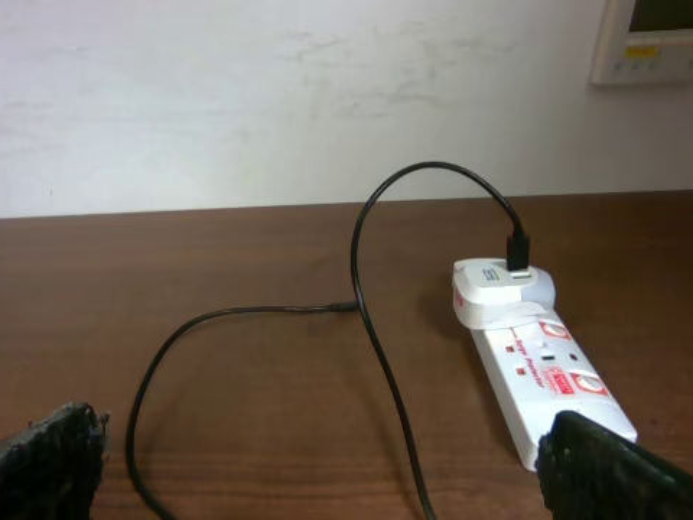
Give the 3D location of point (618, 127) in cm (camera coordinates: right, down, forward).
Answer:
(33.7, -16.4, 59.2)

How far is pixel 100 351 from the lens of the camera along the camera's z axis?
14.75 inches

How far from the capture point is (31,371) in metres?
0.354

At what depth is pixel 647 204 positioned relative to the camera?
601 mm

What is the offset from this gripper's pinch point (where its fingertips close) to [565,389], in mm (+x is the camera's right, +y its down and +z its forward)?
(141, 46, 203)

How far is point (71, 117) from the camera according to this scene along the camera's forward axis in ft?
1.810

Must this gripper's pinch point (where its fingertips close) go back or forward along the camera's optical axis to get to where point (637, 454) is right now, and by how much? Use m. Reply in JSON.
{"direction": "back", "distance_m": 0.021}

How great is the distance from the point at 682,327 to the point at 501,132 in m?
0.302

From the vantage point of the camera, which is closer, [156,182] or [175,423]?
[175,423]

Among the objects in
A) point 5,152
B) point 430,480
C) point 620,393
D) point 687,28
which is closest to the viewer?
point 430,480

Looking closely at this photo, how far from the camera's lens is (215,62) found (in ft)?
1.742

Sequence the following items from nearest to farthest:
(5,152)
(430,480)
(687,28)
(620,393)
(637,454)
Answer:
(637,454) < (430,480) < (620,393) < (687,28) < (5,152)

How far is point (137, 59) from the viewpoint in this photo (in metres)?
0.524

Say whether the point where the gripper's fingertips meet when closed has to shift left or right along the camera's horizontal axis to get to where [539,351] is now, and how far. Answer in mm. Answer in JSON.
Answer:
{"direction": "right", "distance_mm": 137}

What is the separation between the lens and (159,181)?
598 millimetres

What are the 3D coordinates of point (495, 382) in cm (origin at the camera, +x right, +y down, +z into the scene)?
(10.1, 8.3, 32.3)

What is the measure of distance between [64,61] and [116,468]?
1.534 feet

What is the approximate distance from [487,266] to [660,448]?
6.14 inches

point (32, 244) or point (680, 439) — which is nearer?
point (680, 439)

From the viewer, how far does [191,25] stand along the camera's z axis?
0.511 meters

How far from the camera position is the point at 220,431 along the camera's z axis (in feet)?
0.999

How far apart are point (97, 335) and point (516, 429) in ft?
1.100

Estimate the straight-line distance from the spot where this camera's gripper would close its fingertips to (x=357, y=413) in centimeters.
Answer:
23.3

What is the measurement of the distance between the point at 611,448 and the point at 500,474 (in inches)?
8.90

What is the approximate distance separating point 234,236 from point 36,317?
0.716 feet

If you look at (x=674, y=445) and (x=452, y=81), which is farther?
(x=452, y=81)

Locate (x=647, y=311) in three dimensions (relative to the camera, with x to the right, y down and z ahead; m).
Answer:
(0.258, 0.044, 0.411)
